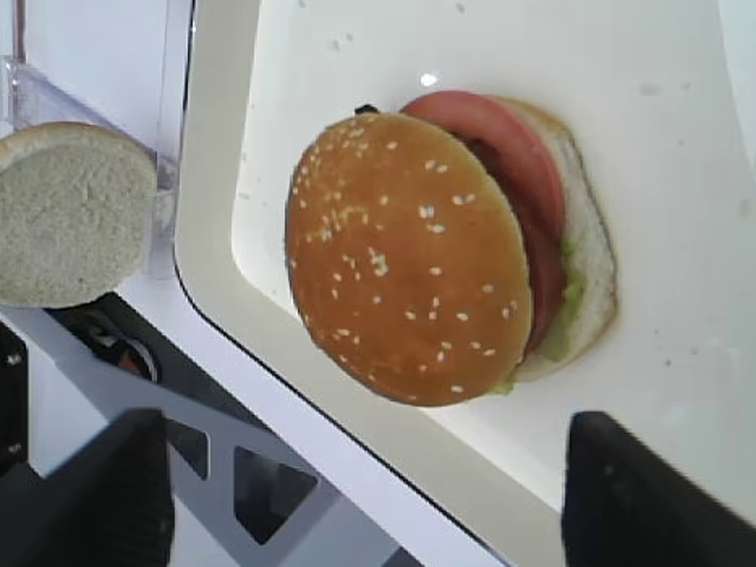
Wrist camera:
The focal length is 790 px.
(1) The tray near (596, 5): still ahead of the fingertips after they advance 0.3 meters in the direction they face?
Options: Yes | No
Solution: No
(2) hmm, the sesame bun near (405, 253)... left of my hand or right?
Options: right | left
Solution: right
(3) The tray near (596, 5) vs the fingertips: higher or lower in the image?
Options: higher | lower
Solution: higher
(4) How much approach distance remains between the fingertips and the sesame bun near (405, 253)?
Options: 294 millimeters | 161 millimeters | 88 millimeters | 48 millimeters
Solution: 88 millimeters
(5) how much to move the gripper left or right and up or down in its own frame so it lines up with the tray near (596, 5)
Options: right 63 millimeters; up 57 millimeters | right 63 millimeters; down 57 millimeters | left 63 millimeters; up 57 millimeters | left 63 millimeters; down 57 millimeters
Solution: right 63 millimeters; up 57 millimeters
